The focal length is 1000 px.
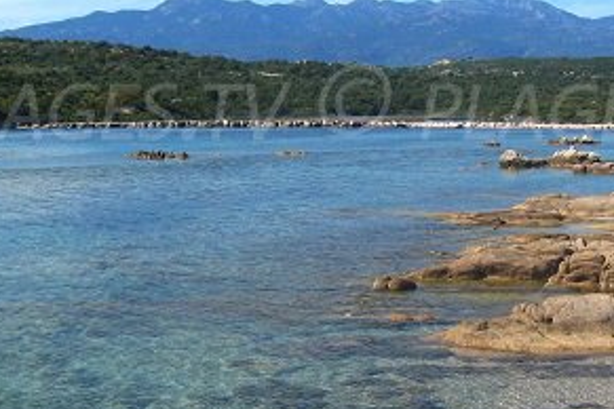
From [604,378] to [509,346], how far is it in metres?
2.75

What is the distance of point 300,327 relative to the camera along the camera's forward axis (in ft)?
80.9

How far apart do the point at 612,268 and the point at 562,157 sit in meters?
51.3

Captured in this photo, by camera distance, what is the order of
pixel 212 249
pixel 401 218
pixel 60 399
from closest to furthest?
1. pixel 60 399
2. pixel 212 249
3. pixel 401 218

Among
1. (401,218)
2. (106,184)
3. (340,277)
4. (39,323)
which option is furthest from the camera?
(106,184)

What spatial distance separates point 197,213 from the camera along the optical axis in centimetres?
4985

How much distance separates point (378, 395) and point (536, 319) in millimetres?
5718

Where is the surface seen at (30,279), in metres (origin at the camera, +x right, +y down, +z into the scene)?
(-8.61, 2.32, 32.70)

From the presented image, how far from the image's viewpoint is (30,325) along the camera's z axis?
85.4 feet

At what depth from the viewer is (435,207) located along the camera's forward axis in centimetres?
4971

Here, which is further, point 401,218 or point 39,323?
point 401,218

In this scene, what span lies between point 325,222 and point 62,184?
27778 millimetres

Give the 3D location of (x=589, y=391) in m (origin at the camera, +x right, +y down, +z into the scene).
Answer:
(5.37, 3.56, 18.75)

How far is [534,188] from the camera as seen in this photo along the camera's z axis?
59302mm

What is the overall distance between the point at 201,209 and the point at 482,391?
33.9 metres

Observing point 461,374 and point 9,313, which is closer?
point 461,374

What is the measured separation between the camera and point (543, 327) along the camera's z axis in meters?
22.6

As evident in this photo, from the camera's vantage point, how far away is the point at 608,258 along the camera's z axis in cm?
2855

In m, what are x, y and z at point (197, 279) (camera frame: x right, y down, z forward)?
(-3.38, 2.32, 31.93)

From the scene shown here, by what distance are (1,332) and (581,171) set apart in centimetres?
5335

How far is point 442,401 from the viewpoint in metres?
18.5

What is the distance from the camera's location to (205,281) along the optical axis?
31.5 meters

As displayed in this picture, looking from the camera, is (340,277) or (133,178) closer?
(340,277)
